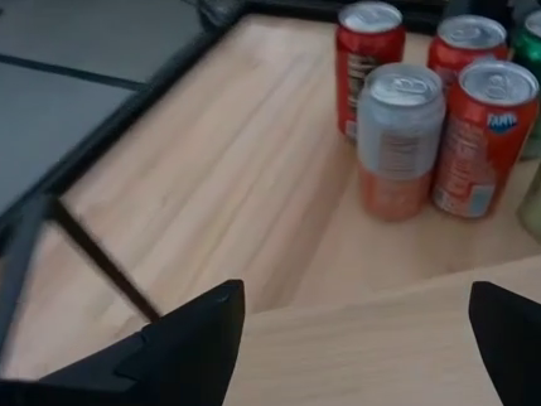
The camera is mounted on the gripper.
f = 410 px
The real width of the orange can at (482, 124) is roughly 5.5 centimetres.
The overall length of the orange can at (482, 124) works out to 12.9 centimetres.
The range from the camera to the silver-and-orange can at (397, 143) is 29.9 centimetres.
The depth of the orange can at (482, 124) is 28.6 centimetres.
